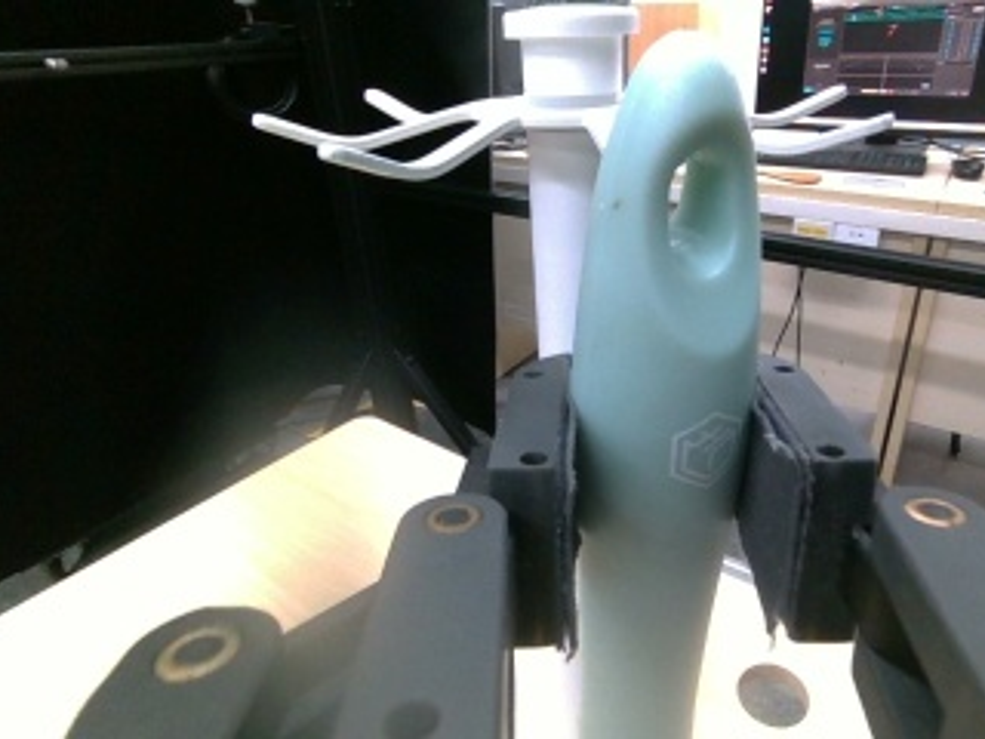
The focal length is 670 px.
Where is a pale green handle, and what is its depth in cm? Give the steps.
Position in the image: (663, 355)
Edges: (574, 380), (752, 394)
Apparent size = √((752 - 574)² + (394 - 380)²) = 179 px
Physical size ≈ 2.4 cm
Distance from the camera = focal length × physical size / apparent size = 670 × 2.4 / 179 = 9.0 cm
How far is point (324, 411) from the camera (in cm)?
186.7
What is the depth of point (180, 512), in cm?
157.2
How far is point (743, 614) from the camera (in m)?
0.53
